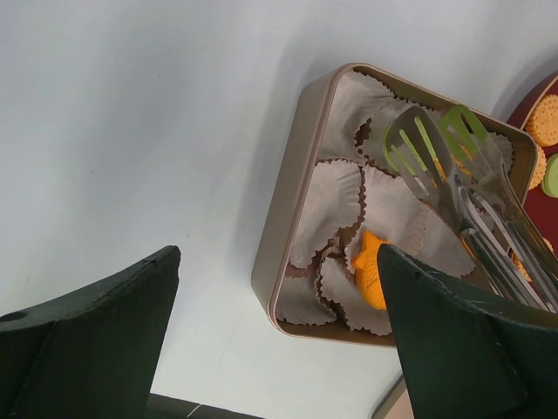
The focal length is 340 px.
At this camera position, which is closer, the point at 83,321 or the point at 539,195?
the point at 83,321

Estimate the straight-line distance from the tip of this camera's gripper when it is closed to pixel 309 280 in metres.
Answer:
0.121

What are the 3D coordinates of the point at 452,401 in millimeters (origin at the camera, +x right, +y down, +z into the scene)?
(44, 49, 87)

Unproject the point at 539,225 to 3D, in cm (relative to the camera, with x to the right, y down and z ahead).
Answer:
(26.5, 1.4, 34.7)

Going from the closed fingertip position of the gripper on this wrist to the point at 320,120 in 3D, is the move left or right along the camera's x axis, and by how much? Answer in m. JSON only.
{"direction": "right", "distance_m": 0.026}

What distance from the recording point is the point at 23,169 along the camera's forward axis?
0.211m

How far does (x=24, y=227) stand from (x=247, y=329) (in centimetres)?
17.1

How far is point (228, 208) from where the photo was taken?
0.835 feet

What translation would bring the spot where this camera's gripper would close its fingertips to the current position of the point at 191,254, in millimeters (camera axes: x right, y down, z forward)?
(-65, 14, 102)

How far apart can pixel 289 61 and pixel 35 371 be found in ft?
0.790

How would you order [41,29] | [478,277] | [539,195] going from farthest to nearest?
[539,195]
[478,277]
[41,29]

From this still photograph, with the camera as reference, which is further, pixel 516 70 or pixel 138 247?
pixel 516 70

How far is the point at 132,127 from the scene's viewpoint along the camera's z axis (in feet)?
0.743

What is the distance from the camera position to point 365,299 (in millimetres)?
274

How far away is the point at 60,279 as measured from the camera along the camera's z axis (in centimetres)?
22.8

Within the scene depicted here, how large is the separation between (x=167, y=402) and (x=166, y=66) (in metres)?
0.252

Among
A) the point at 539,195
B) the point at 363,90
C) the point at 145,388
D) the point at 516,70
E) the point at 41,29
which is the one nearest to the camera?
the point at 145,388

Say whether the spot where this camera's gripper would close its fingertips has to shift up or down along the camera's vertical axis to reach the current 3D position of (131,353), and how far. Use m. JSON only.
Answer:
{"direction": "down", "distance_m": 0.025}

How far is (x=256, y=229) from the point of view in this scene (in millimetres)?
264

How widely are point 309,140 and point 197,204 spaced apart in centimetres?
9.4

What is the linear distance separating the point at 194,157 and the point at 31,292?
140 millimetres

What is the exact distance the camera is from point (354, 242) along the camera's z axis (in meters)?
0.273

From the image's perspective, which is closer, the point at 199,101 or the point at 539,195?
the point at 199,101

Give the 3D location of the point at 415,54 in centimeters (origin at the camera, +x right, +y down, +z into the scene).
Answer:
(11.1, -13.1, 28.0)

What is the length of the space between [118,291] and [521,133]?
0.956ft

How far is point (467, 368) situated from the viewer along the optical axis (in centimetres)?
7.9

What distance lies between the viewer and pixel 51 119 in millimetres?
212
